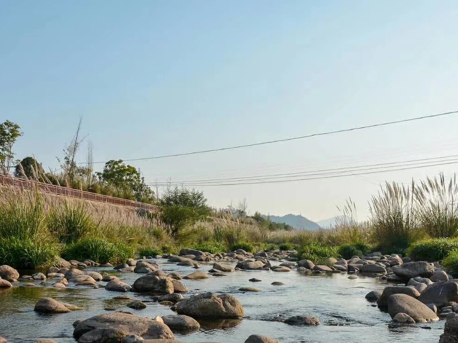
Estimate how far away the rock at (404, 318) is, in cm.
624.6
